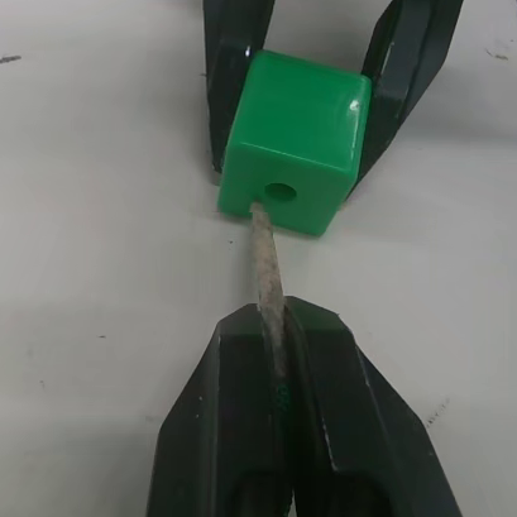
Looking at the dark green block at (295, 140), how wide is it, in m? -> 0.030 metres.
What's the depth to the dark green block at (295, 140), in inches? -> 4.4 inches.
